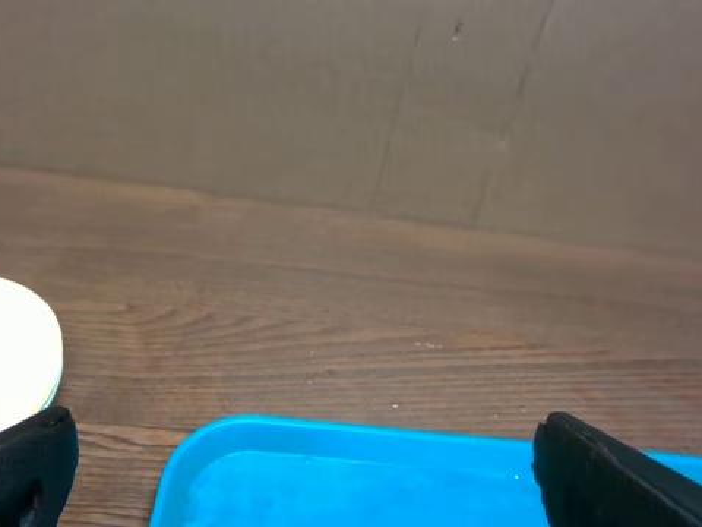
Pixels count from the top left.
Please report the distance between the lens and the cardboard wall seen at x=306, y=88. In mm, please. ~563 mm
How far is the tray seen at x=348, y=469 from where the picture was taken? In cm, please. ~28.5 cm
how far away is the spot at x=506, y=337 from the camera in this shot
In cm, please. ~45.6 cm
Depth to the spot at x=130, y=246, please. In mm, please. ~448 mm
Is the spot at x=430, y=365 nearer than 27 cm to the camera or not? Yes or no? no
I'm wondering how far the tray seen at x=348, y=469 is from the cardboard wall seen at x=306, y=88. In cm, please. ~43.5 cm
